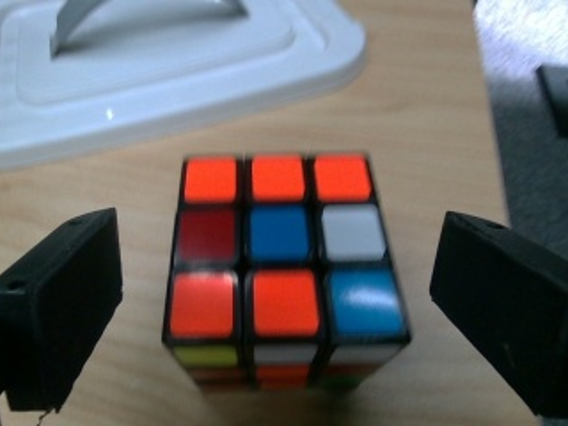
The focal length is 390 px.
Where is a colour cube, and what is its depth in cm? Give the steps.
Position in the image: (286, 320)
Edges: (170, 272), (392, 270)
Span in the image = √((392 - 170)² + (272 - 270)²) = 222 px
Real span ≈ 5.5 cm
Depth = focal length × real span / span in the image = 390 × 5.5 / 222 = 9.7 cm
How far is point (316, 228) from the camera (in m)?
0.102
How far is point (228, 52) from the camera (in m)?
0.225
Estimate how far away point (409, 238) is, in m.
0.161
